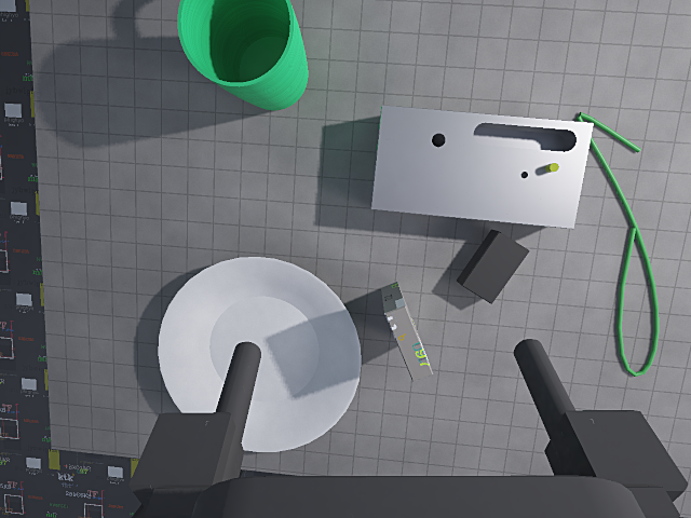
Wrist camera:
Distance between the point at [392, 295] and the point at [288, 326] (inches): 4.3 in
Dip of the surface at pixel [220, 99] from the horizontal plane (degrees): 0 deg
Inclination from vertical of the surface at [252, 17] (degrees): 5 deg
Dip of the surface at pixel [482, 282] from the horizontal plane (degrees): 0 deg
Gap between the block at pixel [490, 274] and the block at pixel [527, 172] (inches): 0.3 in
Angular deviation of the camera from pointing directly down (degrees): 9 deg
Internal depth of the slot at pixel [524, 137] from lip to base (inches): 0.8 in
